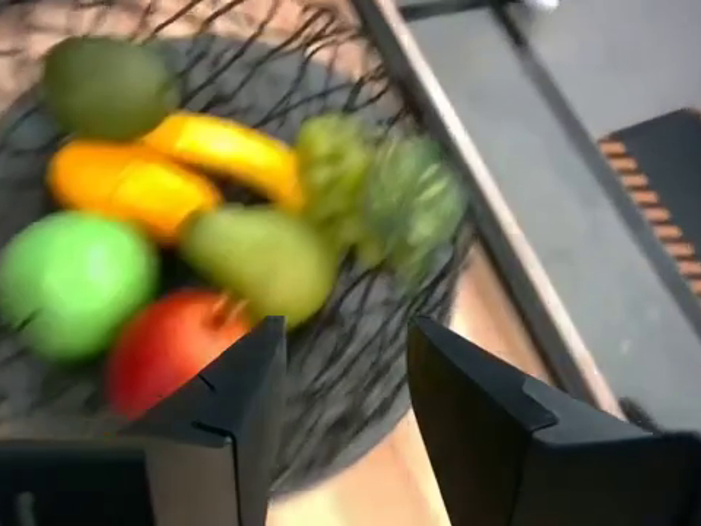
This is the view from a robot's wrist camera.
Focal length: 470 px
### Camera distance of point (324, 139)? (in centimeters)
28.3 cm

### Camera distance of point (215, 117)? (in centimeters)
34.3 cm

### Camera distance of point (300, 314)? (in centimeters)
26.7 cm

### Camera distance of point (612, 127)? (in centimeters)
162.2 cm

